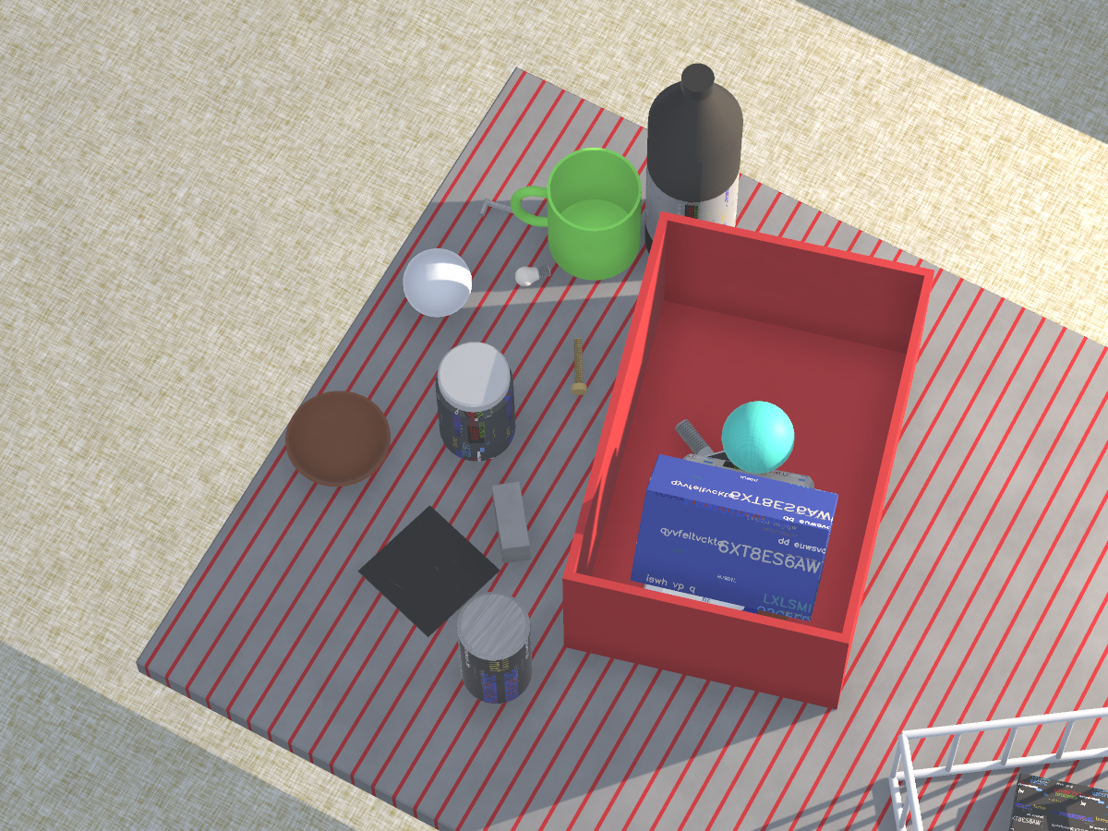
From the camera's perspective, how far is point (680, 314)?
3425 millimetres

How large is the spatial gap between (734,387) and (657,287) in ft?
0.435

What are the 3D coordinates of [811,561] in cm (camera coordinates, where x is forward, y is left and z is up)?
(313.5, -22.9, -13.0)

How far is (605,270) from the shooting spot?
3.428 meters

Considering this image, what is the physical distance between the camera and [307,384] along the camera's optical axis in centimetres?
411.7

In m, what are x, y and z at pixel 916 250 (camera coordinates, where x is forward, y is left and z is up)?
(4.182, -0.430, 0.196)

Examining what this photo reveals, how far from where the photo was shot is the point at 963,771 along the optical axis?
10.570 feet

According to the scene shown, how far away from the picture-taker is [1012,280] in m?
4.165

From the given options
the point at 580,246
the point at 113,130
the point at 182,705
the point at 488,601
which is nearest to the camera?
the point at 488,601

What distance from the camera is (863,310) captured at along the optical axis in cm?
334.6

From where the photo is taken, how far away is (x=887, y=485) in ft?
10.850

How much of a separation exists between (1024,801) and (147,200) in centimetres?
150.8

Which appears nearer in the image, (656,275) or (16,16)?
(656,275)

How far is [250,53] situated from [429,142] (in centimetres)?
25.4

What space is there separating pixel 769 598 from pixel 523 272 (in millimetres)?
461

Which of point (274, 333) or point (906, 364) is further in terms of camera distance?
point (274, 333)

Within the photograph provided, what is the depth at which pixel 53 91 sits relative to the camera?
168.72 inches
